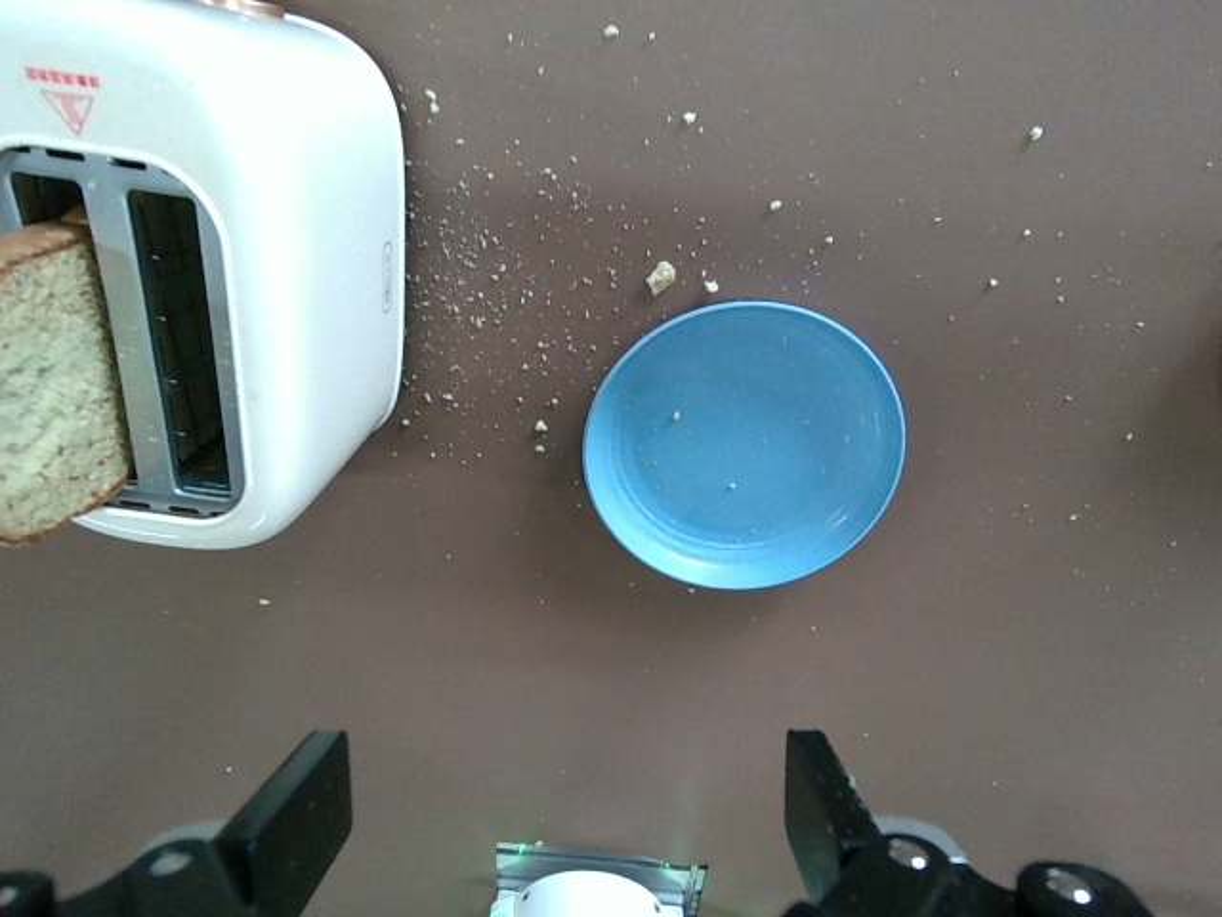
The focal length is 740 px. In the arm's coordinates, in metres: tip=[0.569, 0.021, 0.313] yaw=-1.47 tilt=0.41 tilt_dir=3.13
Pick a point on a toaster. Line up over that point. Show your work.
Toaster: at (222, 134)
Going straight down, the gripper lands at: (623, 315)
Gap right in the image ≈ -0.132 m
Gap up in the image ≈ 0.115 m
Image right, in the arm's axes = (cos(yaw), sin(yaw)) = (cos(-1.47), sin(-1.47)) = (0.101, -0.995)
Image up, in the arm's axes = (-sin(yaw), cos(yaw)) = (0.995, 0.101)
Move = gap right × image right + gap up × image up = -0.132 × (0.101, -0.995) + 0.115 × (0.995, 0.101) = (0.101, 0.143) m
New position = tip + move = (0.569, 0.021) + (0.101, 0.143) = (0.670, 0.164) m
Distance to move = √(0.101² + 0.143²) = 0.175 m
Lined up before the move (within 0.02 m)? 0.175 ≥ 0.02, so no
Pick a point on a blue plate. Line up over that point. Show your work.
Blue plate: at (745, 457)
Going straight down, the gripper lands at: (623, 315)
Gap right in the image ≈ 0.077 m
Gap up in the image ≈ -0.093 m
Image right, in the arm's axes = (cos(yaw), sin(yaw)) = (cos(-1.47), sin(-1.47)) = (0.101, -0.995)
Image up, in the arm's axes = (-sin(yaw), cos(yaw)) = (0.995, 0.101)
Move = gap right × image right + gap up × image up = 0.077 × (0.101, -0.995) + (-0.093) × (0.995, 0.101) = (-0.085, -0.086) m
New position = tip + move = (0.569, 0.021) + (-0.085, -0.086) = (0.484, -0.065) m
Distance to move = √((-0.085)² + (-0.086)²) = 0.121 m
Lined up before the move (within 0.02 m)? 0.121 ≥ 0.02, so no
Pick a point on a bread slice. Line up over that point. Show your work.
Bread slice: at (65, 453)
Going straight down, the gripper lands at: (623, 315)
Gap right in the image ≈ -0.215 m
Gap up in the image ≈ 0.004 m
Image right, in the arm's axes = (cos(yaw), sin(yaw)) = (cos(-1.47), sin(-1.47)) = (0.101, -0.995)
Image up, in the arm's axes = (-sin(yaw), cos(yaw)) = (0.995, 0.101)
Move = gap right × image right + gap up × image up = -0.215 × (0.101, -0.995) + 0.004 × (0.995, 0.101) = (-0.018, 0.214) m
New position = tip + move = (0.569, 0.021) + (-0.018, 0.214) = (0.551, 0.235) m
Distance to move = √((-0.018)² + 0.214²) = 0.215 m
Lined up before the move (within 0.02 m)? 0.215 ≥ 0.02, so no
